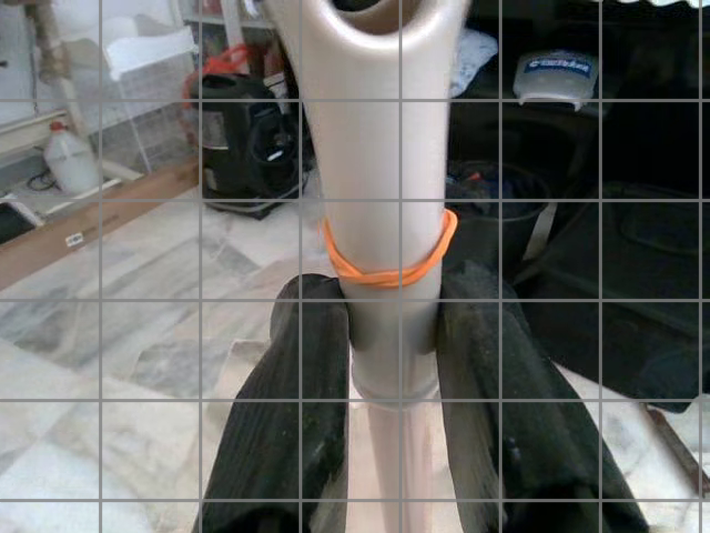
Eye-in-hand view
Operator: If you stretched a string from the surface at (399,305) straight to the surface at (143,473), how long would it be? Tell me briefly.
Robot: They're about 94 cm apart.
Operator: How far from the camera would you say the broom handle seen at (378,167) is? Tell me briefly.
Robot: Somewhere near 7 cm.
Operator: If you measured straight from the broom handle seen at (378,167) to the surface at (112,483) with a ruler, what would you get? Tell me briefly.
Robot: Estimated: 98 cm.
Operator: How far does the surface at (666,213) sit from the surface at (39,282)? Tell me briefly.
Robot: About 163 cm apart.
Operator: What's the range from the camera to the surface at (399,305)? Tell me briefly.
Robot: It's roughly 8 cm from the lens.
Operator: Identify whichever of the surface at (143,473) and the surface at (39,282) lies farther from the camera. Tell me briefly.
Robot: The more distant is the surface at (39,282).
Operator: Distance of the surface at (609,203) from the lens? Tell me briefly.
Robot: 108 cm from the camera.
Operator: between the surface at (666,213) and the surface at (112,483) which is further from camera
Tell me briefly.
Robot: Farther: the surface at (666,213)
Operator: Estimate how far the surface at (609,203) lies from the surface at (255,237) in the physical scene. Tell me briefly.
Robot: ~98 cm
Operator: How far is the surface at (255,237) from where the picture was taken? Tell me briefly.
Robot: I'd estimate 141 cm.
